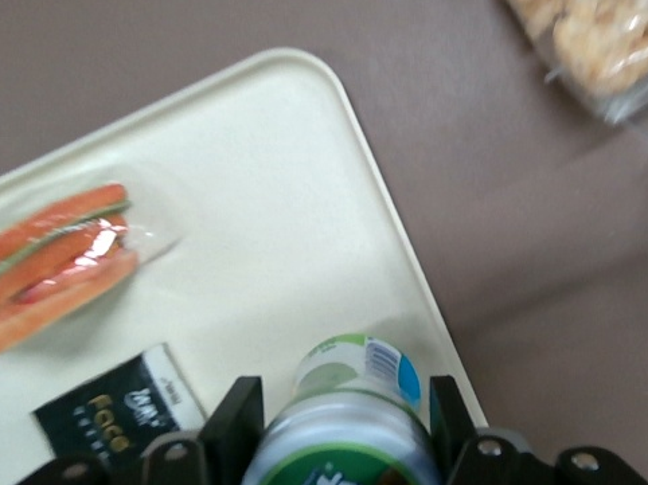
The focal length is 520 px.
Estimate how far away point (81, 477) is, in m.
0.099
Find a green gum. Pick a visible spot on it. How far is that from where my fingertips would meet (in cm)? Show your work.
Where the fingertips would meet: at (349, 396), depth ≈ 15.5 cm
Green gum: at (343, 441), depth ≈ 12.8 cm
Forward = object depth − fingertip depth = 12.8 − 15.5 = -2.7 cm
Right of the fingertips ≈ 0.0 cm
Down from the fingertips ≈ 0.2 cm
Distance = √(forward² + right² + down²) = √((-2.7)² + 0.0² + 0.2²) = 2.7 cm
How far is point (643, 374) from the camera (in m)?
0.277
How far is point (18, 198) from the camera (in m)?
0.293
